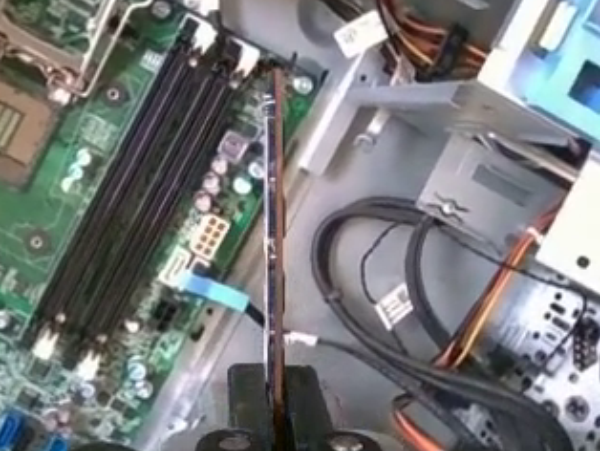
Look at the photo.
In this image, the depth of the surface at [306, 42] is roughly 34.7 centimetres.
As the crow flies, the surface at [86, 75] to the surface at [306, 42] is 10.2 centimetres.
As far as I can tell, the surface at [342, 64] is 35.0 centimetres from the camera.
